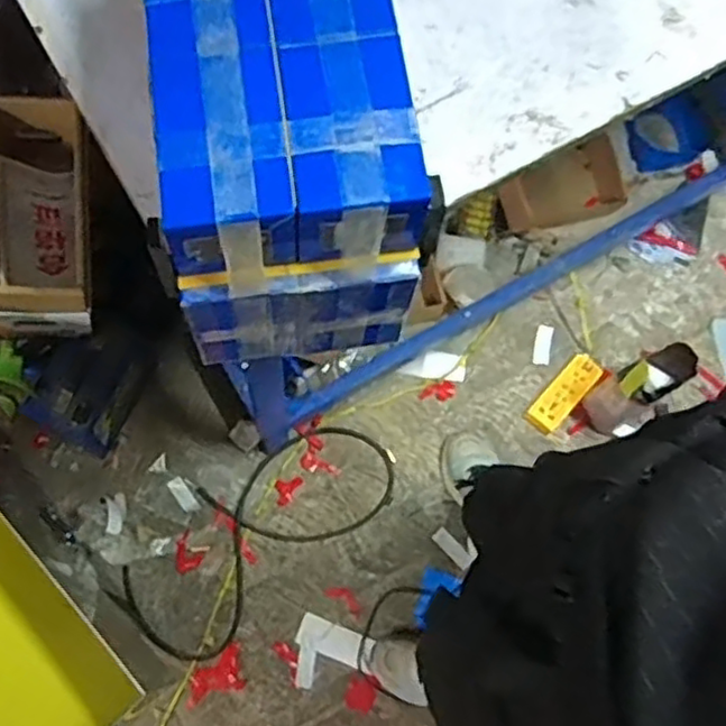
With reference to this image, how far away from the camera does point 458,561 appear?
1.407 metres

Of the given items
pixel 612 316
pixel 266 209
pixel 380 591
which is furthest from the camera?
pixel 612 316

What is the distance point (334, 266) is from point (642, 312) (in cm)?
115.6

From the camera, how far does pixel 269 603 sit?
4.425ft

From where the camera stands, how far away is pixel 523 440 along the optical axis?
151.1 cm

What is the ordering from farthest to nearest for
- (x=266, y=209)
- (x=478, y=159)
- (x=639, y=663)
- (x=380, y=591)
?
(x=380, y=591)
(x=478, y=159)
(x=266, y=209)
(x=639, y=663)

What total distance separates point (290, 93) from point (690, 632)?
0.460 m

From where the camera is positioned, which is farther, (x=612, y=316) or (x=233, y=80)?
(x=612, y=316)

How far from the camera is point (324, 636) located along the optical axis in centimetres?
133.3

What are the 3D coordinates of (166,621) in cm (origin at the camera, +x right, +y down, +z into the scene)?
(-36.9, 48.7, 131.6)

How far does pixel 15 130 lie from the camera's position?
1338mm

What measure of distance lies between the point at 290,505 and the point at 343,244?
0.904m

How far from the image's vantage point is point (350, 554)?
140.1 centimetres

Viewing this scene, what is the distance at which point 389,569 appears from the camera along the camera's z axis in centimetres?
139.4

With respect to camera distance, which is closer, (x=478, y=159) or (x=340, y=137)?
(x=340, y=137)

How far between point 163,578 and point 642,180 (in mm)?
1320

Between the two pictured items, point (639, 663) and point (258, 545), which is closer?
point (639, 663)

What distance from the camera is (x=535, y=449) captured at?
1.512 m

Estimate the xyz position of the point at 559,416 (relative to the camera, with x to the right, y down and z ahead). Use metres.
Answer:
(0.378, 0.111, 1.500)

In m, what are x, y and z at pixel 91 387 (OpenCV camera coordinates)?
(-0.518, 0.048, 1.351)

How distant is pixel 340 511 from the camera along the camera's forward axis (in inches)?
56.21

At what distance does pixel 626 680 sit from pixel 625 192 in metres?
1.568

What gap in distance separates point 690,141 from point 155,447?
131.8 cm
